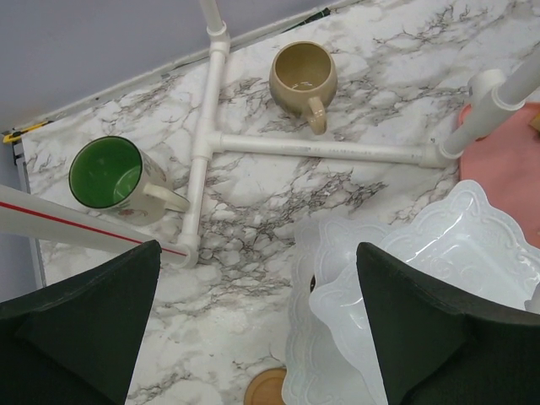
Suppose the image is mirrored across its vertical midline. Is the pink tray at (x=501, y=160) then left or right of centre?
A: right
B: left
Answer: B: left
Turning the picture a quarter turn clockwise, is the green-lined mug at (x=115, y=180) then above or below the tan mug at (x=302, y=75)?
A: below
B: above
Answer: B: above
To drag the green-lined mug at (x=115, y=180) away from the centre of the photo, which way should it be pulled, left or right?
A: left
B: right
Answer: A: left
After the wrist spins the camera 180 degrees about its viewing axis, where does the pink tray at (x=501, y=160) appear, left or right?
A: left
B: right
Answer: A: left
